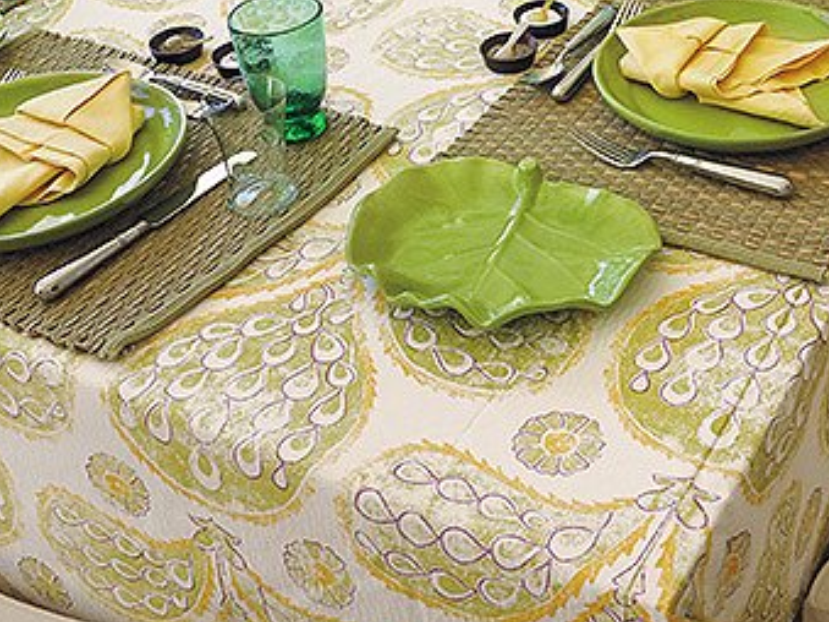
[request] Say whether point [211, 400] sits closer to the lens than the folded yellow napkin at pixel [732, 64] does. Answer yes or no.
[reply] yes
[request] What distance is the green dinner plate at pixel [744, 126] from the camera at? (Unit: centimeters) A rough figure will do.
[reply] ~207 cm
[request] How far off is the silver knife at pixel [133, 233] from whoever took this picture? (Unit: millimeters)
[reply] ~1973 mm
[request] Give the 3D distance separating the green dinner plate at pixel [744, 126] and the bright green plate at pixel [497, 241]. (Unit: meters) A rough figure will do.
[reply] ~0.28 m
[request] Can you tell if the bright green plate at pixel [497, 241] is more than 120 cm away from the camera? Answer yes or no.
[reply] yes
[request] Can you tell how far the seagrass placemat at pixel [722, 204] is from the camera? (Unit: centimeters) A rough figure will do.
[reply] ~199 cm
